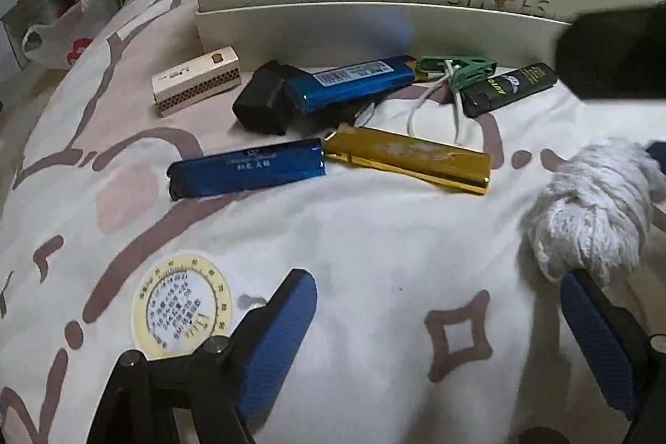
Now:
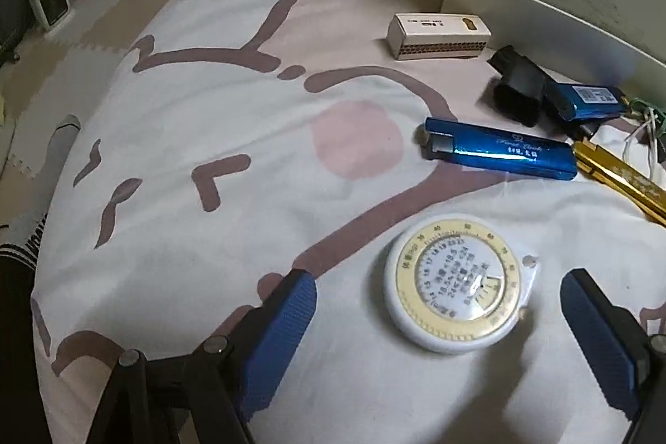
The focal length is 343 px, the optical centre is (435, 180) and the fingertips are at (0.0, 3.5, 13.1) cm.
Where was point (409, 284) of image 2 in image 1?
[142, 313]
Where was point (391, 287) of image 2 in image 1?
[131, 319]
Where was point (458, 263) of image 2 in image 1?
[176, 297]
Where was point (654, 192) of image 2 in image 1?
[443, 156]
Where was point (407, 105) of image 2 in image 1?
[163, 156]
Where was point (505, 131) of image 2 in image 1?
[241, 150]
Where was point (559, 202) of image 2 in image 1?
[296, 206]
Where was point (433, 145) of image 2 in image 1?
[172, 186]
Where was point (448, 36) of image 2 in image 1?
[193, 79]
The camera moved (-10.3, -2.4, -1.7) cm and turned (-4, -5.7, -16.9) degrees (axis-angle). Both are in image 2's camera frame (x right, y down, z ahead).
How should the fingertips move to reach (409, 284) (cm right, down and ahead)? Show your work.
Same point in image 1: (142, 313)
Lens distortion: too large to triangulate
Depth by eye ≈ 11.2 cm
Right of the camera = (x - centre x) * depth / focal length = (409 - 435) * 11.2 / 343 = -0.8 cm
Down from the camera = (y - centre y) * depth / focal length = (284 - 180) * 11.2 / 343 = 3.4 cm
Offset = (right, down, depth) - fingertips = (-0.8, 3.4, 11.2) - (0.0, 3.5, 13.1) = (-0.8, -0.1, -1.9) cm
Between the fingers? yes
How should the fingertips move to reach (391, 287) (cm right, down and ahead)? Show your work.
Same point in image 1: (131, 319)
Lens distortion: too large to triangulate
Depth by eye ≈ 11.1 cm
Right of the camera ≈ -1.5 cm
Down from the camera ≈ 3.6 cm
Offset = (right, down, depth) - fingertips = (-1.5, 3.6, 11.1) - (0.0, 3.5, 13.1) = (-1.5, 0.1, -2.0) cm
Between the fingers? yes
